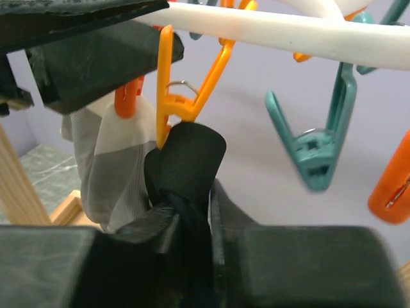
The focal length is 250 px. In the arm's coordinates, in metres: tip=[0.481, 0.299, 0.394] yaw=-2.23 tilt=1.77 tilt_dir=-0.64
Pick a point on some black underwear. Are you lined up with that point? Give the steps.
Black underwear: at (189, 157)
Spot straight below the gripper: (200, 184)
Offset right in the image ≈ -0.006 m
Offset up in the image ≈ -0.015 m (as if seen from straight overhead; perspective puts the point's pixel above the landing spot)
Image right, in the arm's axes = (cos(yaw), sin(yaw)) = (cos(-2.23), sin(-2.23)) = (-0.612, -0.790)
Image up, in the arm's axes = (-sin(yaw), cos(yaw)) = (0.790, -0.612)
Move = offset right × image right + offset up × image up = -0.006 × (-0.612, -0.790) + (-0.015) × (0.790, -0.612) = (-0.008, 0.014) m
Target = tip + move = (0.481, 0.299) + (-0.008, 0.014) = (0.473, 0.313) m
Distance to move = √((-0.008)² + 0.014²) = 0.016 m
Lined up (within 0.02 m)? 0.016 < 0.02, so yes
